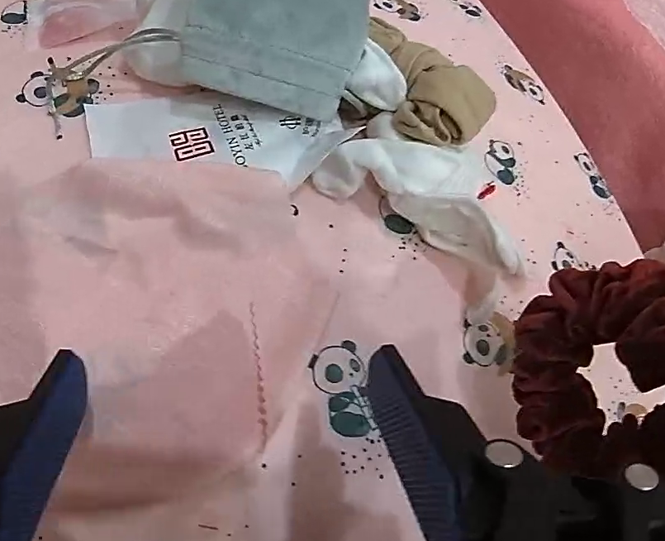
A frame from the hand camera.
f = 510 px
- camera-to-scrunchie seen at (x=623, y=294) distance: 13.6cm
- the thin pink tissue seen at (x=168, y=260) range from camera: 17.4cm
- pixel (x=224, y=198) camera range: 19.1cm
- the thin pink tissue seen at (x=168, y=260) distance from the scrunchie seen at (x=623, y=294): 15.2cm
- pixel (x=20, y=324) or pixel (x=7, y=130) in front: pixel (x=20, y=324)
